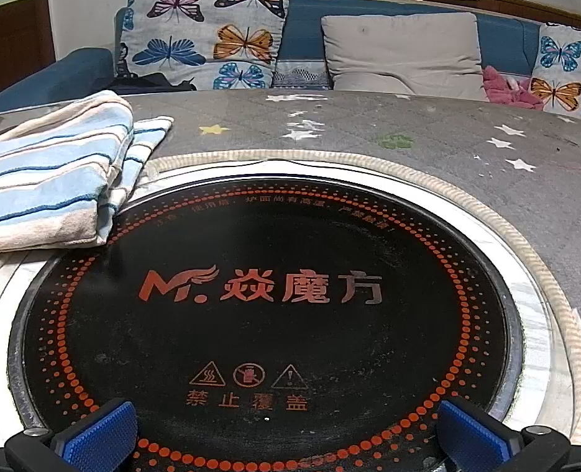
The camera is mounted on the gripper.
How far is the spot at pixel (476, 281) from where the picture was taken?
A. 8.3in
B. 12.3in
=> A.
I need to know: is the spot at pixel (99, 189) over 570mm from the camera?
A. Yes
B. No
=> B.
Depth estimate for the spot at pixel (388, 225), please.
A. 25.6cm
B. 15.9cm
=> A.
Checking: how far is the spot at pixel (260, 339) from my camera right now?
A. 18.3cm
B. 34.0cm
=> A.
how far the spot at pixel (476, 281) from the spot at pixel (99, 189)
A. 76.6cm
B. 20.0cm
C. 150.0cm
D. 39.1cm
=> B.
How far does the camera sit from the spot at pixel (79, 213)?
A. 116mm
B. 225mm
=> B.
